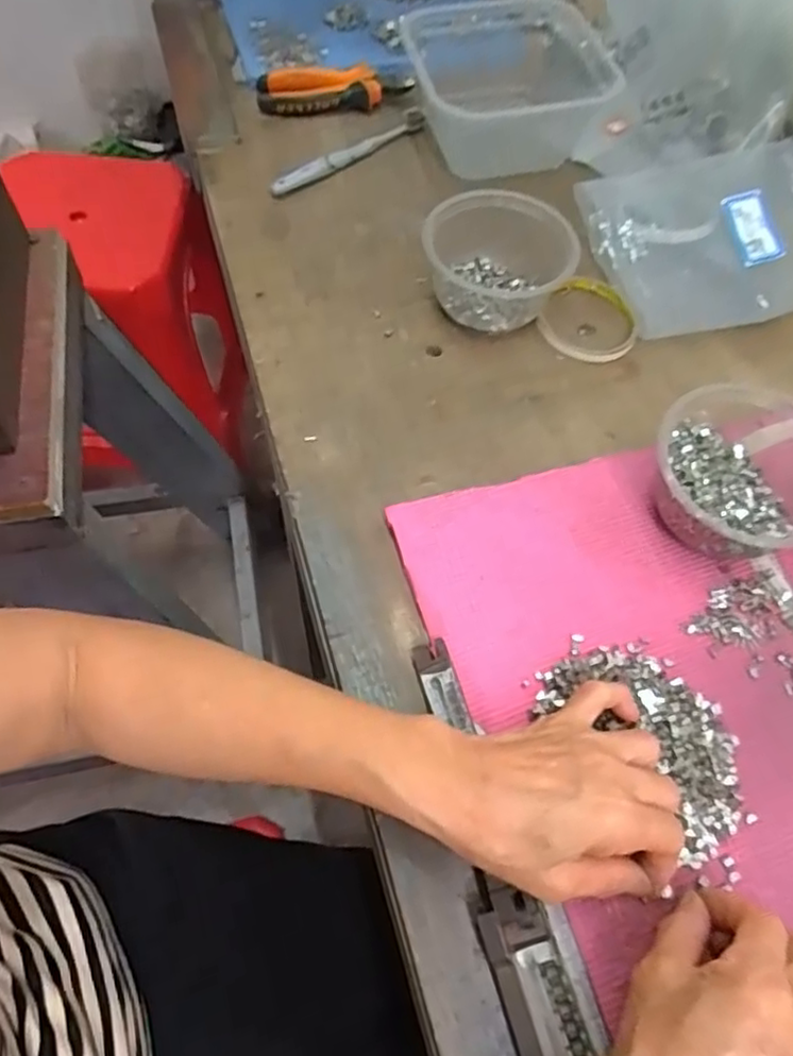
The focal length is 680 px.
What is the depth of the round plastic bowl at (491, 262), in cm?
53.7
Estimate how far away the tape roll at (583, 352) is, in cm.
55.7
